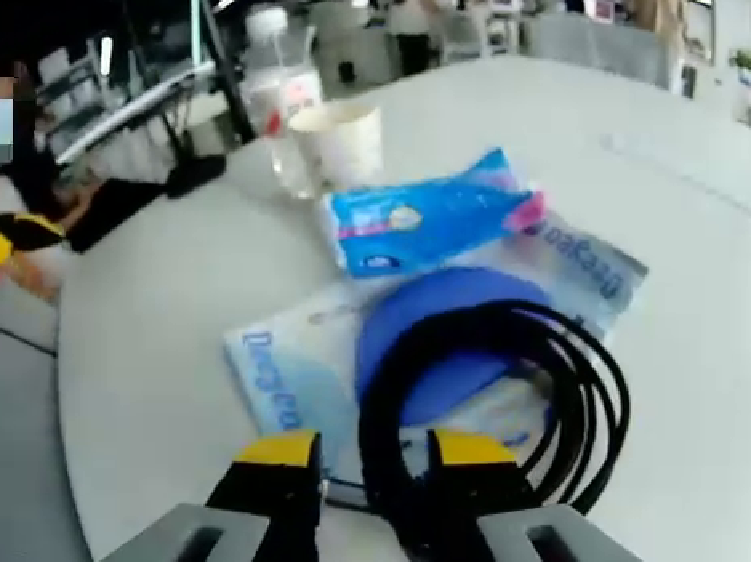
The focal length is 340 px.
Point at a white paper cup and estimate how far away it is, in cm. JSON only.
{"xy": [335, 135], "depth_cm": 20.7}
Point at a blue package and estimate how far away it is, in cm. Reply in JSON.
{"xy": [388, 231], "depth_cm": 19.9}
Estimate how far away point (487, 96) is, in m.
0.46
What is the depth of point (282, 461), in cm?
8.4
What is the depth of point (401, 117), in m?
0.43
